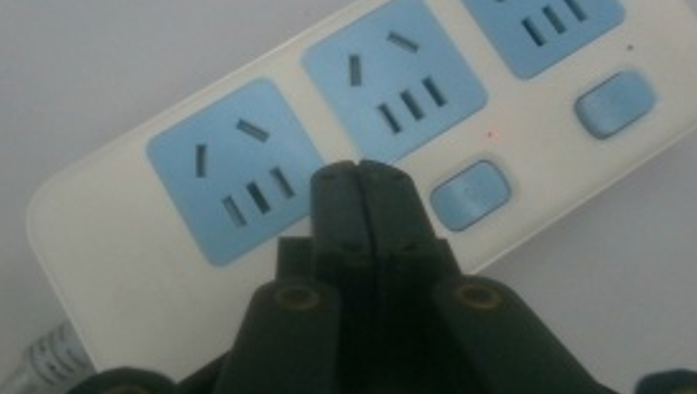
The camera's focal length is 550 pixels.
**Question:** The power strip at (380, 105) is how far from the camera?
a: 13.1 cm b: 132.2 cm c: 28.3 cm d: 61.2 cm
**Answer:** a

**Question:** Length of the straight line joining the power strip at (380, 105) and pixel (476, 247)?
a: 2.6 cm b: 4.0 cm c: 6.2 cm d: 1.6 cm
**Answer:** b

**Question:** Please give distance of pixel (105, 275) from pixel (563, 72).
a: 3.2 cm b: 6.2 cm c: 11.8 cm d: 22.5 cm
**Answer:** c

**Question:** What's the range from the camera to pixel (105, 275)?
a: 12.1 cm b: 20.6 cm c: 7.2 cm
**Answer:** a

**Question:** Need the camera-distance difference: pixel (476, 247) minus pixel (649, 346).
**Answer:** -3.1 cm

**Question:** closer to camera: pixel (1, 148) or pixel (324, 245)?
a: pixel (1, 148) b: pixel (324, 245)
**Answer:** b

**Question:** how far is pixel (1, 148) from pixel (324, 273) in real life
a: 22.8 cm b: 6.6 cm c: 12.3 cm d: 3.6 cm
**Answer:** c

